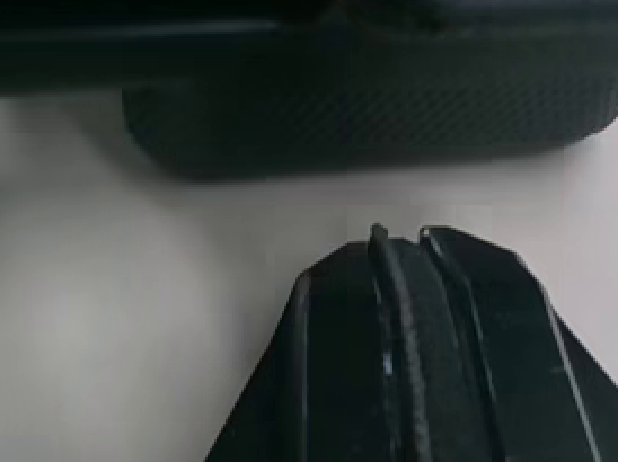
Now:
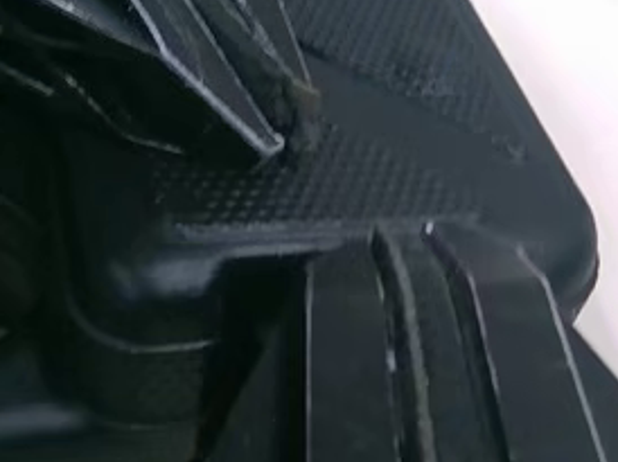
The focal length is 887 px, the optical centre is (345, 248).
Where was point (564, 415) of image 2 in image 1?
on the gripper
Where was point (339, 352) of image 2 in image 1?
on the gripper
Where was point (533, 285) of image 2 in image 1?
on the gripper
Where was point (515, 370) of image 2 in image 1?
on the gripper
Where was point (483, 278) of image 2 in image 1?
on the gripper
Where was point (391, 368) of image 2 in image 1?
on the gripper
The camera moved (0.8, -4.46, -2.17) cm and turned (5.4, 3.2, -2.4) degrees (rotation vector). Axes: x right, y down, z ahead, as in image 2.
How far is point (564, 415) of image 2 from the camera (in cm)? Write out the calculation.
In image 1: it moves with the camera, so can't triangulate
Depth by eye ~ 6.3 cm
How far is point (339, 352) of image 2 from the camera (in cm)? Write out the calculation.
In image 1: it moves with the camera, so can't triangulate
Depth by eye ~ 6.7 cm
